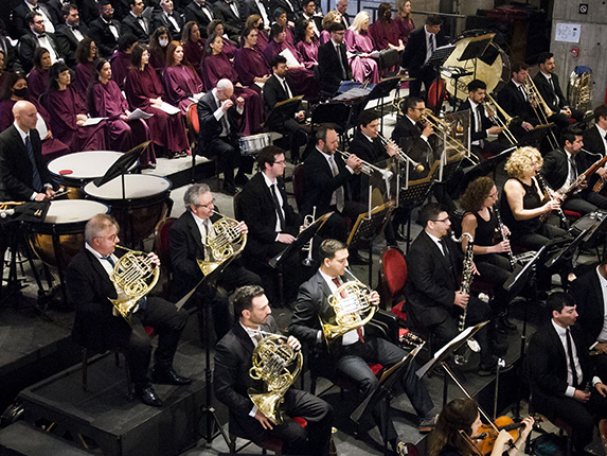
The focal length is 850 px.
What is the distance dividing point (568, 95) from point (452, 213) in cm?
494

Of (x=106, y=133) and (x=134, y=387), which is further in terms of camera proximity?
(x=106, y=133)

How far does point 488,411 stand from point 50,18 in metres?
8.09

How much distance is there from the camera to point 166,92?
10055 millimetres

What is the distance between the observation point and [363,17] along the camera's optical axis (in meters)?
12.0

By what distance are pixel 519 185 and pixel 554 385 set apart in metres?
2.25

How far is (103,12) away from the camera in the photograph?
11.6m

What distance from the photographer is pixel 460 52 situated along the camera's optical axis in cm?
1085

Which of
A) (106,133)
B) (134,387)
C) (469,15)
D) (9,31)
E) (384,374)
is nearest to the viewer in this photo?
(384,374)

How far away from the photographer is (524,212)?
24.0 feet

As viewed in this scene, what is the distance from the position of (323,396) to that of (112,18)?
26.7ft

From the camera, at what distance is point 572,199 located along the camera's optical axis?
8.47m

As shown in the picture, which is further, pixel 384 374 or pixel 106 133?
pixel 106 133

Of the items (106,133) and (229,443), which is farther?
(106,133)

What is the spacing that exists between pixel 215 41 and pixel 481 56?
341 cm

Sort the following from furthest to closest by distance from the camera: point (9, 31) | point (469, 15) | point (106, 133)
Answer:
point (469, 15)
point (9, 31)
point (106, 133)

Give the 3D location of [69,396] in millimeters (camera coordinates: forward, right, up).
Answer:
(5577, -1518, -1089)

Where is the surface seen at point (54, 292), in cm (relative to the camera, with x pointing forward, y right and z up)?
(663, -192, -49)

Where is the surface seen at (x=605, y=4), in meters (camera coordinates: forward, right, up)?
(13.33, 4.78, 3.53)

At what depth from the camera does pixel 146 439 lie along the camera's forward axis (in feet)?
17.6

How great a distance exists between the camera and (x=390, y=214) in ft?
22.6

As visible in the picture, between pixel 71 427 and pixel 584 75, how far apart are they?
8.81m

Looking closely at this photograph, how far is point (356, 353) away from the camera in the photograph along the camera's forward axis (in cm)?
564
